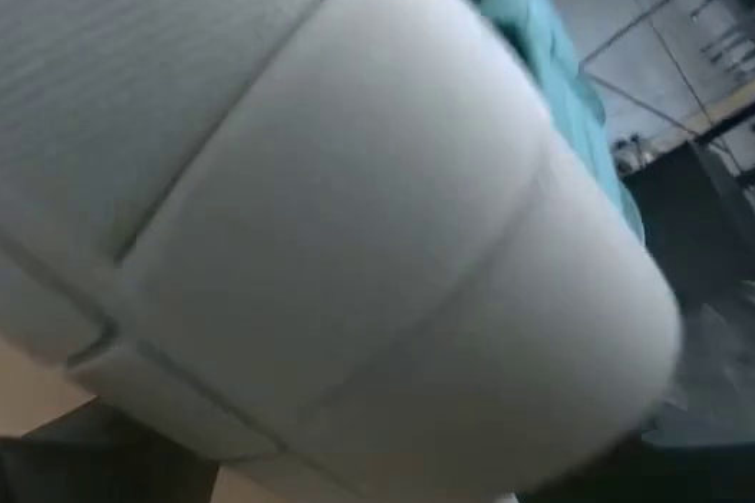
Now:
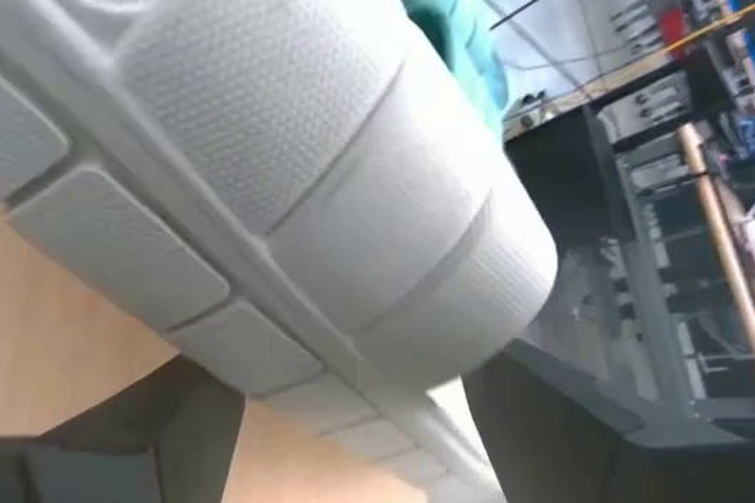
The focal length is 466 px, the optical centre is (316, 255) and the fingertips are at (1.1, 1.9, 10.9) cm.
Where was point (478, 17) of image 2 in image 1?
[555, 31]
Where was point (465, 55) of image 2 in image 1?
[547, 60]
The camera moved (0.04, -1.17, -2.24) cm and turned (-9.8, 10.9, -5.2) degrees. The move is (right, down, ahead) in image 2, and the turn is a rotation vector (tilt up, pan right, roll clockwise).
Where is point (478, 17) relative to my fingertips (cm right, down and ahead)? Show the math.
In image 1: (555, 31)
Lens distortion: small
With the camera's turn undone = (555, 31) rotated by (9.8, -10.9, 5.2) degrees = (491, -33)
Shift in y = -33 - 17 = -50 px
Pixels from centre = -33 - 255 = -288 px
Depth = (focal length * move down - pixels from centre * move ahead) / shift = (466 * (-1.17) - (-288) * (-2.24)) / (-50) = (-545.22 - 645.12) / (-50) = -1190.34 / (-50) = 23.8 cm
Right of the camera ≈ 8.4 cm
Down from the camera ≈ -12.3 cm
From the fingertips = (right, down, depth) - fingertips = (8.4, -12.3, 23.8) - (1.1, 1.9, 10.9) = (7.3, -14.2, 12.9) cm
Is that point where the fingertips would close? no
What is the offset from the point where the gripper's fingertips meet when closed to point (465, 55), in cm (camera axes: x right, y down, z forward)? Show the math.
In image 1: (547, 60)
Lens distortion: small
With the camera's turn undone = (547, 60) rotated by (9.8, -10.9, 5.2) degrees = (479, -3)
Shift in y = -3 - 55 = -58 px
Pixels from centre = -3 - 255 = -258 px
Depth = (focal length * move down - pixels from centre * move ahead) / shift = (466 * (-1.17) - (-258) * (-2.24)) / (-58) = (-545.22 - 577.92) / (-58) = -1123.14 / (-58) = 19.4 cm
Right of the camera ≈ 6.3 cm
Down from the camera ≈ -8.4 cm
From the fingertips = (right, down, depth) - fingertips = (6.3, -8.4, 19.4) - (1.1, 1.9, 10.9) = (5.2, -10.3, 8.5) cm
Is that point where the fingertips would close? no
